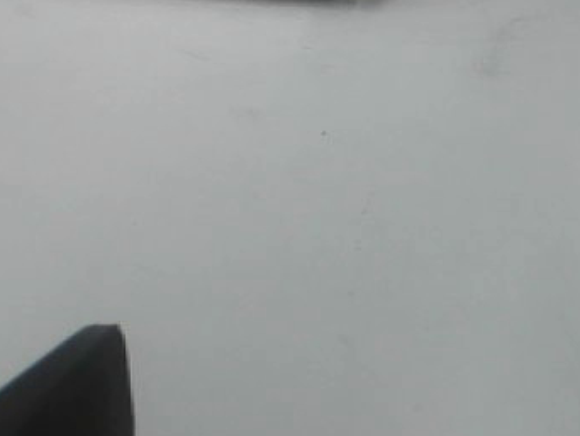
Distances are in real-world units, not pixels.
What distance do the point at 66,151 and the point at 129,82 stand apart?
0.06 meters

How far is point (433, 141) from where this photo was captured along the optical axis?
452 millimetres

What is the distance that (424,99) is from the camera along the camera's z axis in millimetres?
471

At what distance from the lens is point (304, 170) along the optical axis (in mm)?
453

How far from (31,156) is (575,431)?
32.0cm

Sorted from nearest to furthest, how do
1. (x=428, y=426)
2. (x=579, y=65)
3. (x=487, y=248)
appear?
(x=428, y=426) → (x=487, y=248) → (x=579, y=65)

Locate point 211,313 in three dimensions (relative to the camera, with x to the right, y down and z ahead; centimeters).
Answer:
(-3.7, 4.5, 41.0)

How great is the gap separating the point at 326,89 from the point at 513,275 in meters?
0.16

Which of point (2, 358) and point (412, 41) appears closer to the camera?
point (2, 358)

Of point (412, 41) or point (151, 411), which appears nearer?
point (151, 411)

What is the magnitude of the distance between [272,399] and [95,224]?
5.52 inches

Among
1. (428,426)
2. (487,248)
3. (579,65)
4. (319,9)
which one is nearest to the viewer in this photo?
(428,426)

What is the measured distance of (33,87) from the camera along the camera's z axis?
1.711ft

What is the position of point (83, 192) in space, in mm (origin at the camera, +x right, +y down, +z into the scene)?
(-109, -14, 467)

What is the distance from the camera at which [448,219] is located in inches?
16.52

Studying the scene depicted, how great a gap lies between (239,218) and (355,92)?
0.342ft

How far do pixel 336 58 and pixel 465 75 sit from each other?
0.08 m

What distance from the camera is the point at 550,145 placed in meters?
0.44

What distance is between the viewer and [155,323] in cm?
41.2

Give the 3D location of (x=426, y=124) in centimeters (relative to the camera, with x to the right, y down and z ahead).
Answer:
(7.5, -5.1, 46.0)

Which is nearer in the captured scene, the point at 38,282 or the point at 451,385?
the point at 451,385

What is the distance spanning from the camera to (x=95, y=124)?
49.6 centimetres

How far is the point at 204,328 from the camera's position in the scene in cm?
40.6
